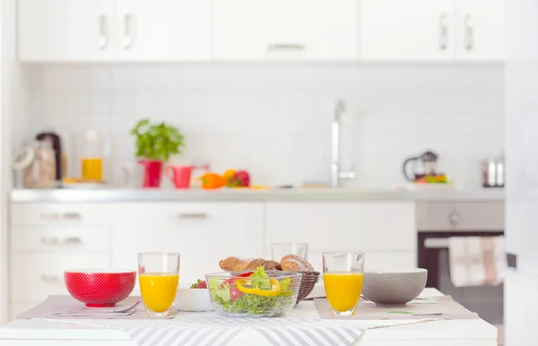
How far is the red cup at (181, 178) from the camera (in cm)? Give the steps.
Edge pixels: (166, 170), (192, 170)
True size ≈ 12.4 cm
Size in pixels = 192 − 166 = 26 px
Focal length ≈ 790 px
Distance = focal length × true size ÷ size in pixels = 790 × 12.4 ÷ 26 = 376.8 cm
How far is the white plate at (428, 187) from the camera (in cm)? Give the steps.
Edge pixels: (406, 187), (456, 187)
True size ≈ 22.4 cm
Size in pixels = 456 − 406 = 50 px
Distance = focal length × true size ÷ size in pixels = 790 × 22.4 ÷ 50 = 353.9 cm
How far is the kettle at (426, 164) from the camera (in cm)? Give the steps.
Edge pixels: (401, 169), (438, 158)
True size ≈ 18.3 cm
Size in pixels = √((438 − 401)² + (169 − 158)²) = 39 px
Distance = focal length × true size ÷ size in pixels = 790 × 18.3 ÷ 39 = 370.7 cm
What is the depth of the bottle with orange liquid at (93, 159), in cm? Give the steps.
Edge pixels: (91, 130), (91, 181)
True size ≈ 25.5 cm
Size in pixels = 181 − 130 = 51 px
Distance = focal length × true size ÷ size in pixels = 790 × 25.5 ÷ 51 = 395.0 cm
